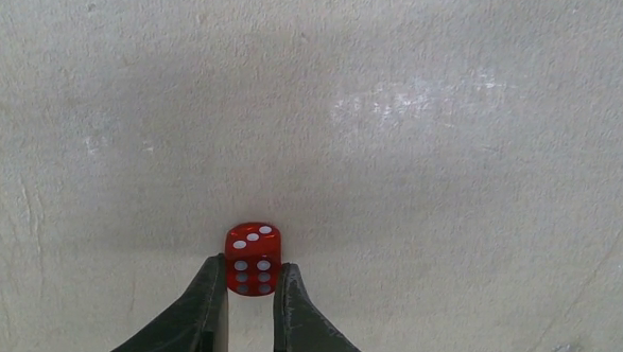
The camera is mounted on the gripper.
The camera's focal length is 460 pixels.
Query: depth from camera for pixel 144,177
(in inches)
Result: 5.5 inches
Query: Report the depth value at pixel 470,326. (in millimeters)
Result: 181 millimeters
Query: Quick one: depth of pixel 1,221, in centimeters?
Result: 14.3 centimeters
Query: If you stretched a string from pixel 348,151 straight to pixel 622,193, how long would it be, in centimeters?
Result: 9.1 centimeters
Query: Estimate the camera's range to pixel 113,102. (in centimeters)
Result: 12.7 centimeters
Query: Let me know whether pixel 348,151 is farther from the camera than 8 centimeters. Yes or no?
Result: yes
